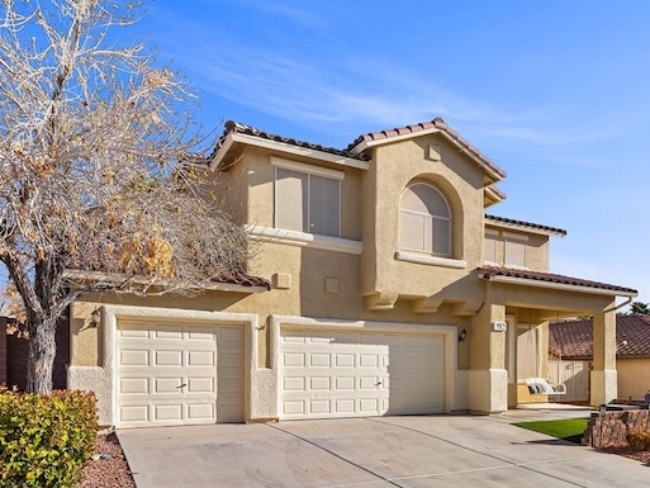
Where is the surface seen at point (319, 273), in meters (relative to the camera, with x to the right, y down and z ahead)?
(-0.12, 0.73, 16.44)

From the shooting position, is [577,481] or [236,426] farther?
[236,426]

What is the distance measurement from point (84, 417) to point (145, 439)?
4.43 metres

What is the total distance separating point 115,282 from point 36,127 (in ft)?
10.8

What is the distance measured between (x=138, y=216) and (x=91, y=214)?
26.4 inches

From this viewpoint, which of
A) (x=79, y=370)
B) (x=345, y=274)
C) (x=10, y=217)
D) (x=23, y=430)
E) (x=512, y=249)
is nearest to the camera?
(x=23, y=430)

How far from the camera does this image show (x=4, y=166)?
901cm

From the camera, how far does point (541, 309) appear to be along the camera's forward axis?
21682 millimetres

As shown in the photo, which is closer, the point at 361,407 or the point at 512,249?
the point at 361,407

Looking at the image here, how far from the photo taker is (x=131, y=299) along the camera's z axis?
45.8ft

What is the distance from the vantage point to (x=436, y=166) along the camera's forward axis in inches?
701

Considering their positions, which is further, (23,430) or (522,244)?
(522,244)

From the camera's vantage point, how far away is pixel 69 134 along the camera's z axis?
9.62 meters

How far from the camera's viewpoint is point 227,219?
14865 mm

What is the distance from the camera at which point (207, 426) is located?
14.5 metres

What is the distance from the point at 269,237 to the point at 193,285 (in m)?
3.09

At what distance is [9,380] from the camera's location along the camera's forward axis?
15715 mm

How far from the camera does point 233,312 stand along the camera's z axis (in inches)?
592

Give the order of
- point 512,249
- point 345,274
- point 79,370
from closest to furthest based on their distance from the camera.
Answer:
1. point 79,370
2. point 345,274
3. point 512,249

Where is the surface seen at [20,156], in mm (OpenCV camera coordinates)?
(-4010, -1153, 8911)

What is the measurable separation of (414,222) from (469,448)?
676cm

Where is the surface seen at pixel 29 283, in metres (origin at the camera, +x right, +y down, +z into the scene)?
(-4.33, 0.58, 9.89)

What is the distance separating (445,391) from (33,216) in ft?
41.1
